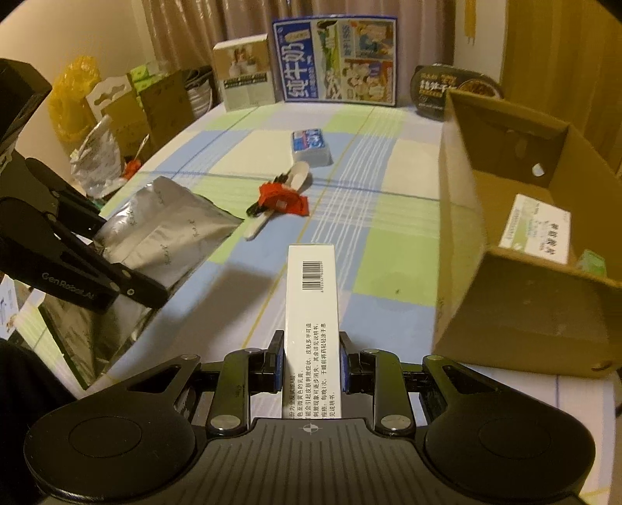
Quick one: is the blue-topped pack under 32 mm wide?
No.
Between the blue-topped pack and the flat white packet, which is nearer the lens?
flat white packet
Where along the depth axis is the open cardboard carton, counting from the camera (millimeters)? Leave out the unit.
139
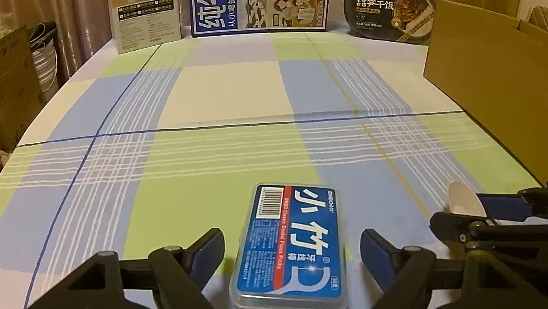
Quick one: is the blue label under 20 mm wide?
No.
Between the small beige carton and the blue label, which is nearer the lens?
blue label
Where along the depth axis is the black instant-rice bowl, counting from the camera (millimeters)? Leave out the unit.
550
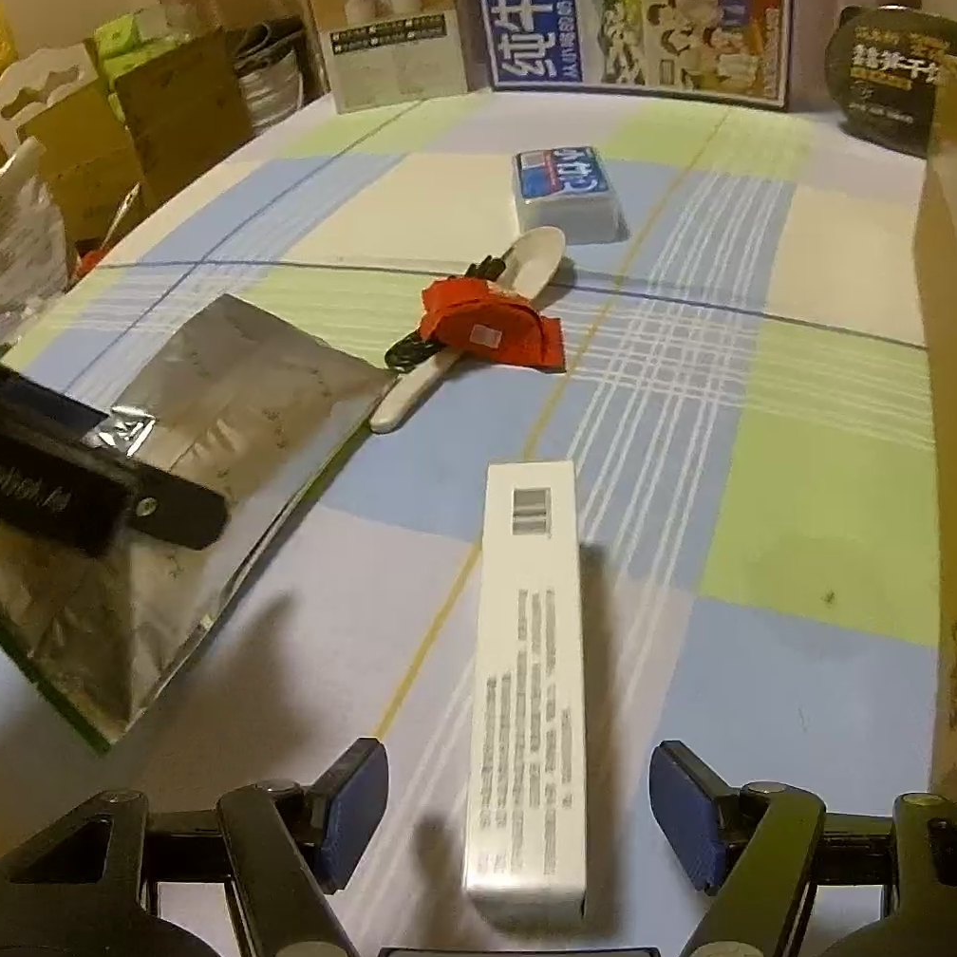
Quick one: is the long white carton at (529, 678) under 59 mm wide?
Yes.
Between the long white carton at (529, 678) and the beige box, which is nearer the lens?
long white carton
Where along the depth axis is the small blue-and-white pack, counting from the camera (millimeters)? Leave out the unit.
349
